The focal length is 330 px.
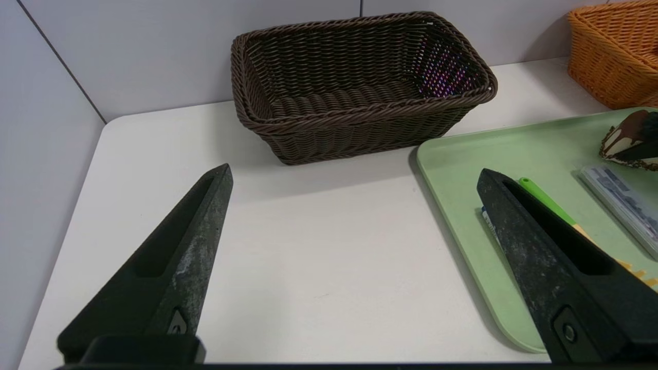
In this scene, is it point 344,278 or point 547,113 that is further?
point 547,113

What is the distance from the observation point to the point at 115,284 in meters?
0.070

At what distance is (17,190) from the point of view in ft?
1.081

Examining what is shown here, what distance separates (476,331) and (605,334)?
26.6cm

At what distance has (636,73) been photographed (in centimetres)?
42.7

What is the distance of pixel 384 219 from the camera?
14.89 inches

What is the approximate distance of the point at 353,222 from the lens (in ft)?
1.238

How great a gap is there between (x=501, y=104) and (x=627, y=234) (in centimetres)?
24.3

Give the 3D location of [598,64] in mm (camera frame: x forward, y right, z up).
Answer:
(482, 397, 180)

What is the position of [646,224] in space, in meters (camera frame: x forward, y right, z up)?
(0.348, 0.337, -0.040)

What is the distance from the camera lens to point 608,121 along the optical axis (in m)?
0.472

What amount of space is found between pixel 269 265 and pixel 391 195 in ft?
0.540

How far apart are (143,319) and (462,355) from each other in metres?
0.297

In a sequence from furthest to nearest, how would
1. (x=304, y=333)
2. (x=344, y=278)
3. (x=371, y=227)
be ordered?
(x=371, y=227) → (x=344, y=278) → (x=304, y=333)

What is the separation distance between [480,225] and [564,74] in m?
0.375

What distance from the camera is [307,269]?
34.2cm

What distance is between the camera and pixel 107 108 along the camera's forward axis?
1.629 feet

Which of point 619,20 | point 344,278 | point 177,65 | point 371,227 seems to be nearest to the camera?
point 344,278

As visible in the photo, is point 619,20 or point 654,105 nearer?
point 654,105

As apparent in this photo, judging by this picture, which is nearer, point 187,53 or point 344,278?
point 344,278

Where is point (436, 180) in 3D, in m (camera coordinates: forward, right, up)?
(0.409, 0.133, 0.008)

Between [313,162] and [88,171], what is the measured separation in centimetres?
30.1

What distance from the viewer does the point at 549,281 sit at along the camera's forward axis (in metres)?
0.082
